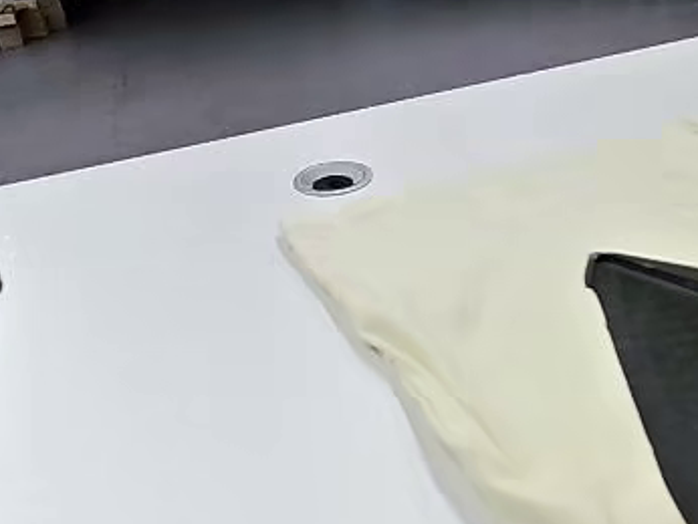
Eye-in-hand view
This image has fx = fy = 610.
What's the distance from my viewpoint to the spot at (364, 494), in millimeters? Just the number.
234
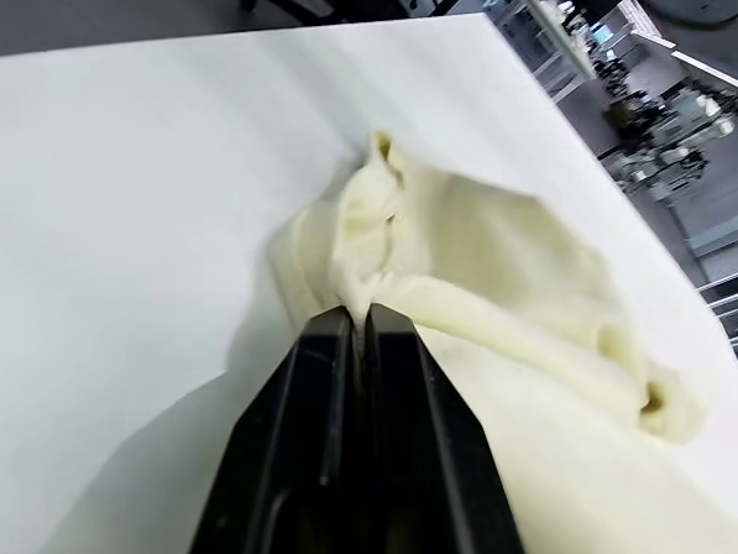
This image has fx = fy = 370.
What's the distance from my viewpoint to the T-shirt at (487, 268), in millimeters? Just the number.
163
